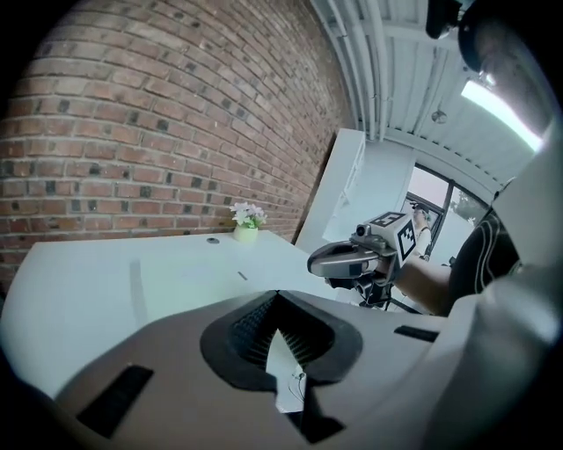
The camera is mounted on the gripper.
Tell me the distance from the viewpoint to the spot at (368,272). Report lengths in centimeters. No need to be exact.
That's 17 centimeters.
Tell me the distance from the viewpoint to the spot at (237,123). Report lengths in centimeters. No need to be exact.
That's 50 centimeters.
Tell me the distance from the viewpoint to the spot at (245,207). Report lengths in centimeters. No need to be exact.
That's 64 centimeters.
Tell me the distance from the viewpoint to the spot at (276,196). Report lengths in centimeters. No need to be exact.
That's 96 centimeters.
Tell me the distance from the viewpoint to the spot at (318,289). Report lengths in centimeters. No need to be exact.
That's 49 centimeters.
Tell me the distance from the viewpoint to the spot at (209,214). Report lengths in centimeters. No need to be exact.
That's 60 centimeters.
